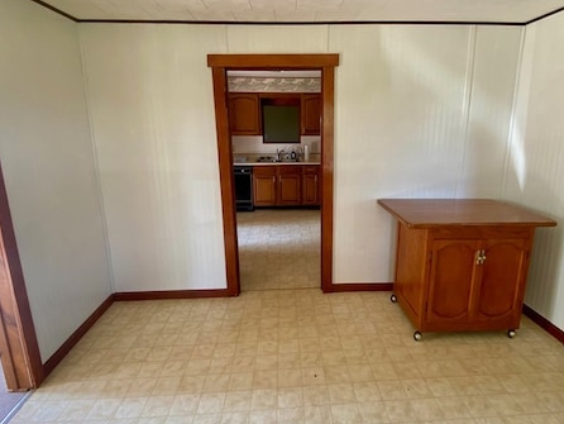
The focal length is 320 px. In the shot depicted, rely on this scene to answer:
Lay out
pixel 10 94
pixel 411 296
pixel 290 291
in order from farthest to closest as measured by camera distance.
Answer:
1. pixel 290 291
2. pixel 411 296
3. pixel 10 94

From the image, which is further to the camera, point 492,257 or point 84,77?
point 84,77

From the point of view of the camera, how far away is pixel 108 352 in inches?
93.8

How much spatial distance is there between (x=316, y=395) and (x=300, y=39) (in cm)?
250

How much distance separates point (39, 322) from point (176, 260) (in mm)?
1038

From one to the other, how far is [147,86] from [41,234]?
130cm

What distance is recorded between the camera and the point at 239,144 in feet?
20.7

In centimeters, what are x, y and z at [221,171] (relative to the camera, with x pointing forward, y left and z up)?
(275, 49, 35)

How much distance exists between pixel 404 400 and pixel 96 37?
10.7 ft

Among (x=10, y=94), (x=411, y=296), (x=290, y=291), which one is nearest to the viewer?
(x=10, y=94)

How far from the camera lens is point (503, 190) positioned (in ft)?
8.80

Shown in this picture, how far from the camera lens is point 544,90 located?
87.7 inches

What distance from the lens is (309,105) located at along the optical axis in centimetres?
581

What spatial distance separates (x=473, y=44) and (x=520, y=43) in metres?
0.38

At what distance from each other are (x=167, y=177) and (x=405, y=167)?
203cm

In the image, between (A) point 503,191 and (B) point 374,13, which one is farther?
(A) point 503,191

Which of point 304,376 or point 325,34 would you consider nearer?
point 304,376

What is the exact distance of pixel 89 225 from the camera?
8.70 ft

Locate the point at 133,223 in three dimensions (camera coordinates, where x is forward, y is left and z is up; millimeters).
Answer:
(2883, 1264, -86)

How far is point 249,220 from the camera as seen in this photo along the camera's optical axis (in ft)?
18.0

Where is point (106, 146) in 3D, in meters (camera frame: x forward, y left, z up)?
(2.71, 1.41, 0.55)

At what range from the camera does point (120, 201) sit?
9.29 ft

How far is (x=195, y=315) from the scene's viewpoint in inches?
110
